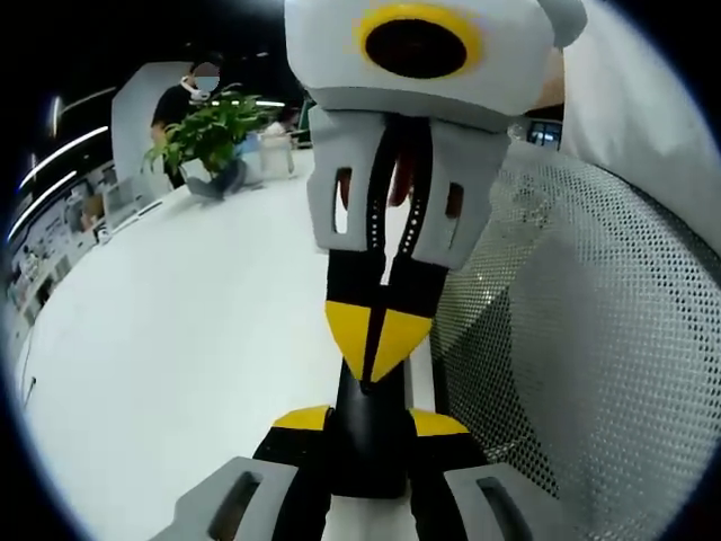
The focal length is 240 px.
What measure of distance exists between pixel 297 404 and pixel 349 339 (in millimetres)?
60

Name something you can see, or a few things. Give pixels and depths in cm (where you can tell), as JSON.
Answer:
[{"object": "remote", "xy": [366, 455], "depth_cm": 9.5}, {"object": "mesh chair", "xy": [586, 339]}, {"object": "white desk", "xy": [190, 327], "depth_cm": 17.2}]

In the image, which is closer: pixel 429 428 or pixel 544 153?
pixel 429 428

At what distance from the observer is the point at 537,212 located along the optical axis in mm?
151

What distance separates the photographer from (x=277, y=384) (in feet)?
0.462

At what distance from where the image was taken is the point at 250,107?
1.431 ft

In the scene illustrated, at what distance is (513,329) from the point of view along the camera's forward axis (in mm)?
156

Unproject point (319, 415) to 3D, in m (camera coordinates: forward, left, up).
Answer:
(0.094, 0.024, -0.055)

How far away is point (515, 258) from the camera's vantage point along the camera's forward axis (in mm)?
168

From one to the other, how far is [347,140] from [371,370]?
114 mm

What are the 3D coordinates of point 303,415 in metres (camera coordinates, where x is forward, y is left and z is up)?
(0.092, 0.031, -0.055)

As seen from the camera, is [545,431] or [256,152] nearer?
[545,431]

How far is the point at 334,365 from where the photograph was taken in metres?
0.155

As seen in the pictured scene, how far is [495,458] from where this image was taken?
0.399ft

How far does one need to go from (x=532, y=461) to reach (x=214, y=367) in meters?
0.238

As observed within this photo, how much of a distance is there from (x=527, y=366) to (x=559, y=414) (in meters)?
0.044

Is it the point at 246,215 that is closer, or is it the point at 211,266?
the point at 211,266

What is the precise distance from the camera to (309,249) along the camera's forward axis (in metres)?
0.273
